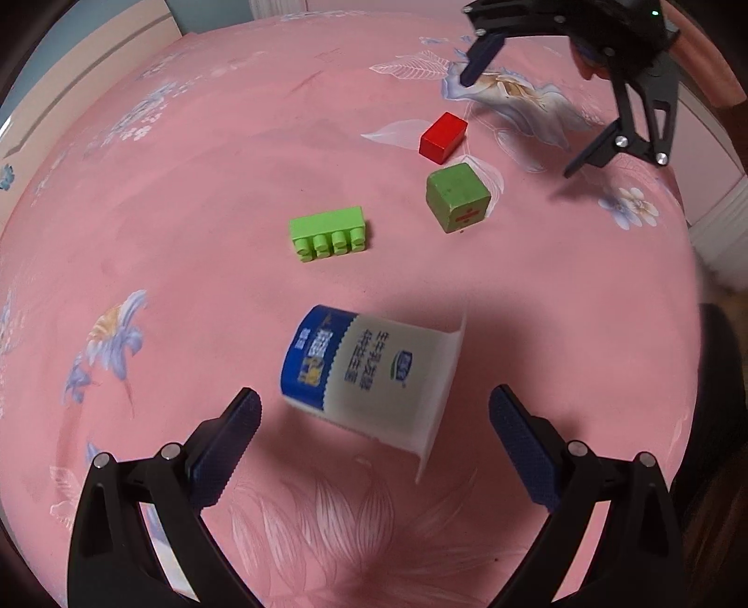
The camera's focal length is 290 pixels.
Viewing this photo the right way up, on which side of the green cube at [458, 197] does the green studded brick at [330, 234] appear: left or right?
left

A person stands across from the camera looking straight at it. To that person, is the green studded brick at [330, 234] on the left or right side of the red block at [443, 137]?
right

